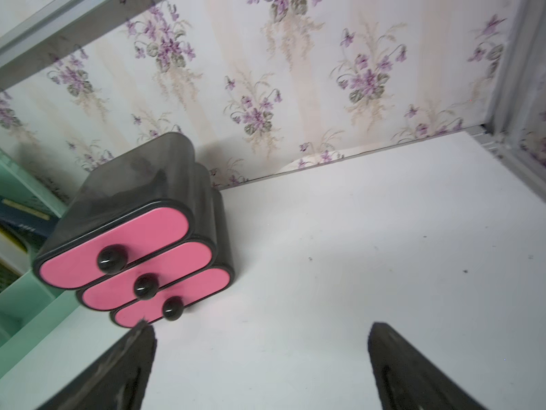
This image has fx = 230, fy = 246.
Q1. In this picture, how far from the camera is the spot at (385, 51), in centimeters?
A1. Roughly 42.5 cm.

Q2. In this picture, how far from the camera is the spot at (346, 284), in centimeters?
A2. Roughly 31.4 cm.

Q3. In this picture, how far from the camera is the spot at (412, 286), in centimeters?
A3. Roughly 29.1 cm.

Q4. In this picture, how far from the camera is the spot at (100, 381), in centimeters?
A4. Roughly 6.4 cm.

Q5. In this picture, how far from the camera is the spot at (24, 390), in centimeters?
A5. Roughly 34.3 cm.

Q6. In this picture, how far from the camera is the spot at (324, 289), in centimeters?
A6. Roughly 31.9 cm.

